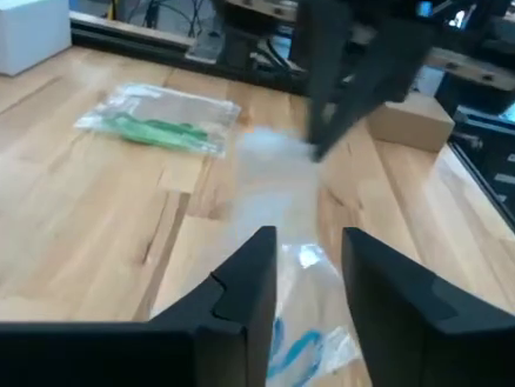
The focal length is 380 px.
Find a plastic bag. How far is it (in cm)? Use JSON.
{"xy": [169, 118], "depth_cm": 47.2}
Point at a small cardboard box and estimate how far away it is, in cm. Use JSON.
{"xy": [412, 122], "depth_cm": 55.4}
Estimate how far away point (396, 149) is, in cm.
55.5
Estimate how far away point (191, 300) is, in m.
0.064
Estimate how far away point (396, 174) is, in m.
0.492
